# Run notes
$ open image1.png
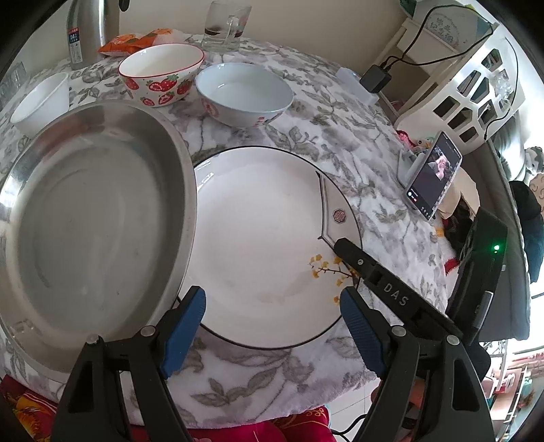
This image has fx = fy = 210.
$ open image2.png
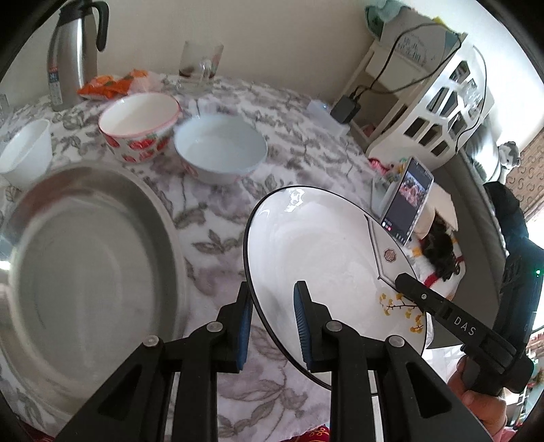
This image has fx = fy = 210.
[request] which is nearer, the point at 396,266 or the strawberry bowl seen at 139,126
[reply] the point at 396,266
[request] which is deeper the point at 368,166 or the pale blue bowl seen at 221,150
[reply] the point at 368,166
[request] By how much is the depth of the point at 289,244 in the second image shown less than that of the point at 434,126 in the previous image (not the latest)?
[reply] 205 millimetres
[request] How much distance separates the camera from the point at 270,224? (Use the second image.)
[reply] 152 millimetres
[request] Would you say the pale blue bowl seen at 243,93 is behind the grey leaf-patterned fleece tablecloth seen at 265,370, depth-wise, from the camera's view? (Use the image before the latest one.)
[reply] yes
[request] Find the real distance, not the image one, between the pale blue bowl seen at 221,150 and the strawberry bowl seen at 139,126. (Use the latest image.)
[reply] 141 millimetres
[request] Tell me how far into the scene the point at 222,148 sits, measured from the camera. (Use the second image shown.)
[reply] 256 millimetres
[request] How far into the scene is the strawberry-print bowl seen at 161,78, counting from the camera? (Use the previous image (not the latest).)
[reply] 155 millimetres
